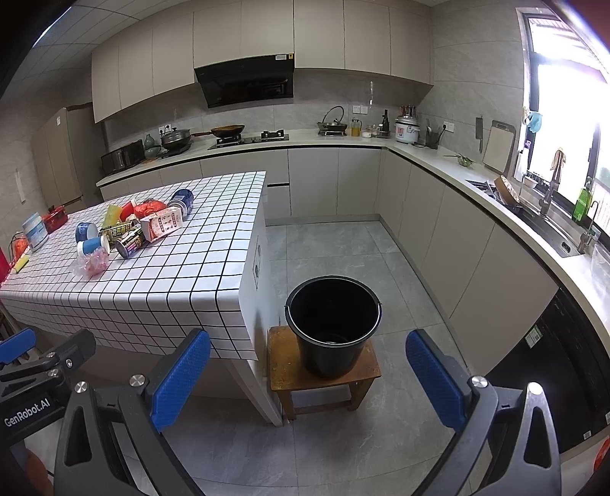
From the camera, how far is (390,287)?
5.138ft

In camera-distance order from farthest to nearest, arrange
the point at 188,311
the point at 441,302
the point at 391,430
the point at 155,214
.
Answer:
the point at 441,302 → the point at 391,430 → the point at 155,214 → the point at 188,311

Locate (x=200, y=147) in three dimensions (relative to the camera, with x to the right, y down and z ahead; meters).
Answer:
(-1.005, -1.111, 1.879)

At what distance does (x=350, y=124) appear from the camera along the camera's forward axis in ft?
6.79

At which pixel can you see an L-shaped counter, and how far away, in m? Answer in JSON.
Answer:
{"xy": [431, 156], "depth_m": 1.428}

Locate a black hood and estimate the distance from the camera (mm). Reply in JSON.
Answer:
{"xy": [248, 82], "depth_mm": 1639}

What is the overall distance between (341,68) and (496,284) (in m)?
2.00

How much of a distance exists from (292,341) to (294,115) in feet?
7.10

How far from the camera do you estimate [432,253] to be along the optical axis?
136.3 centimetres

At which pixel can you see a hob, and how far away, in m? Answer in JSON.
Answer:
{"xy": [248, 139], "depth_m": 1.894}

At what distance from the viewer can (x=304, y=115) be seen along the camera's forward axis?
80.41 inches

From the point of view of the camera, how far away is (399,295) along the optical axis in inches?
59.39

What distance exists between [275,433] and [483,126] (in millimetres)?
2333

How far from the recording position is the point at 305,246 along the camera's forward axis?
1962 millimetres

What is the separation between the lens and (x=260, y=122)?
2.05m

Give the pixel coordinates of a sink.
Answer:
(549, 225)

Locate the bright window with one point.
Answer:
(564, 126)

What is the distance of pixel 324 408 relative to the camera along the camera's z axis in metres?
0.97

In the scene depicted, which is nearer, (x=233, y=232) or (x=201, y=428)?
(x=233, y=232)

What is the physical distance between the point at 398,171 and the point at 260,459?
2046 mm

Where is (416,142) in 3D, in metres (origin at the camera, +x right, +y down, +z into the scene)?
(1.063, -1.166, 1.856)

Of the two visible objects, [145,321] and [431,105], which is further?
[431,105]

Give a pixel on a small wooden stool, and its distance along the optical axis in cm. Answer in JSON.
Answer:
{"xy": [282, 366], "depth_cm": 74.5}
